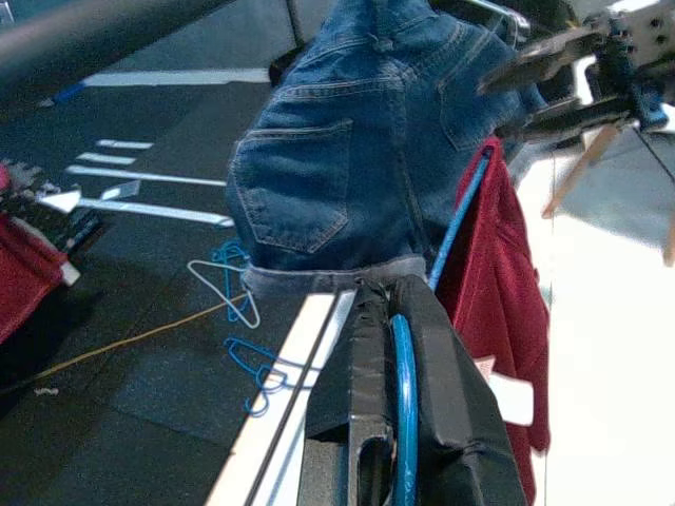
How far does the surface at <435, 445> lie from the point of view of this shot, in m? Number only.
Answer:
0.058
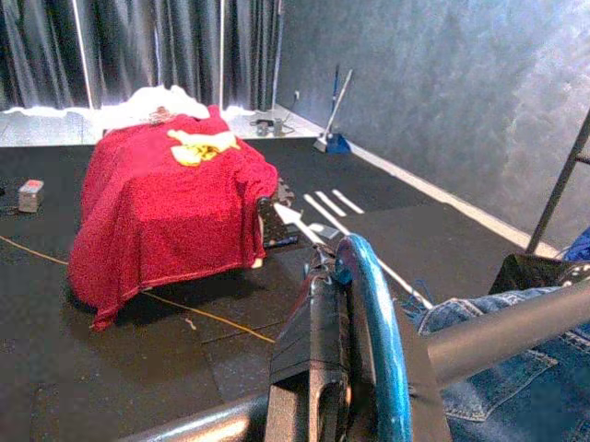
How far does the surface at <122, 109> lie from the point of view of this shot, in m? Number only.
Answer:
1.504
